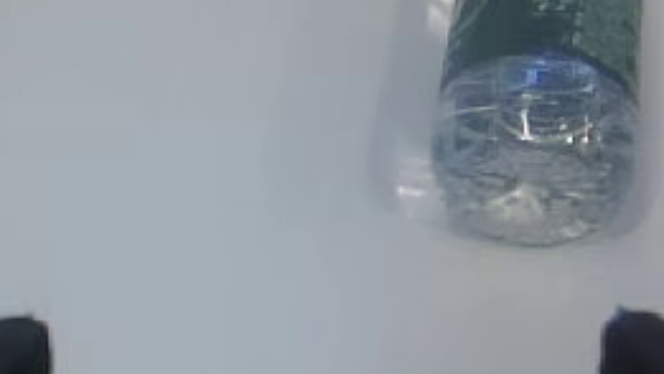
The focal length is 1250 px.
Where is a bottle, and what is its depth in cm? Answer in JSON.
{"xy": [538, 90], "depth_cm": 35.5}
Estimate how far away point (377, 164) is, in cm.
40.7
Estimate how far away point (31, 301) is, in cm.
38.0
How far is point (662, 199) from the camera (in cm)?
39.5
